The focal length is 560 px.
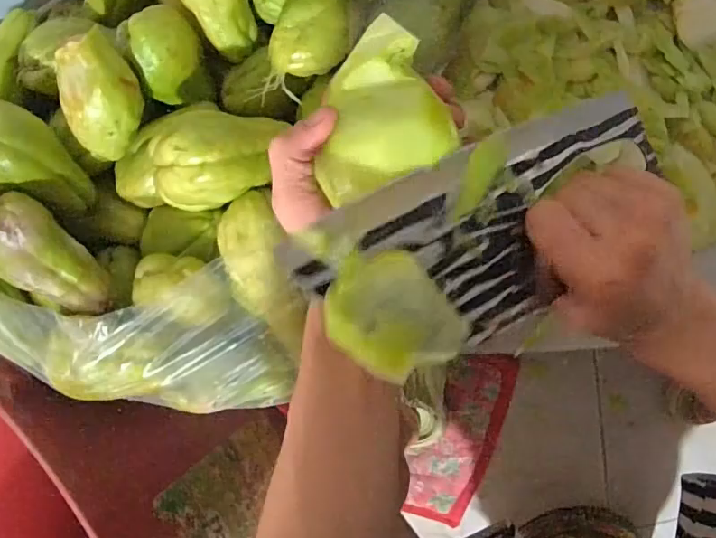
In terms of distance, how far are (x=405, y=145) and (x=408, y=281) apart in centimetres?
6.1

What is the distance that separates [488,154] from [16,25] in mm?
466

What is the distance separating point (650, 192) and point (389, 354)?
151 mm

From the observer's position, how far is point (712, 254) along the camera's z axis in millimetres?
444

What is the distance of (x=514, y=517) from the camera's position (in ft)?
2.691

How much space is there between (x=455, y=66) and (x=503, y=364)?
49.3cm

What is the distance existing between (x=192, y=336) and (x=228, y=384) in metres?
0.070

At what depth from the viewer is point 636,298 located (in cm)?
23.3

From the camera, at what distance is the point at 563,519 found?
74.9cm

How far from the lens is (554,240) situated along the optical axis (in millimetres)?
242

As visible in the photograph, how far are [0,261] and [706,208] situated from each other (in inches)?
23.80

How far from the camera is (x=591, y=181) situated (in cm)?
26.0

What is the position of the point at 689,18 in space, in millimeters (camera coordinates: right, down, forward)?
(303, -231, 408)

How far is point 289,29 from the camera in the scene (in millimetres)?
404

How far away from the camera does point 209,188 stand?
0.389m

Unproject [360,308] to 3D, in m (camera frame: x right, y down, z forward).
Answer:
(0.001, 0.016, 0.222)

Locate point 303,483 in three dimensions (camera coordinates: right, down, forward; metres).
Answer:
(-0.033, 0.118, 0.291)

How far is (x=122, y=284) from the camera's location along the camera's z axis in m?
0.455
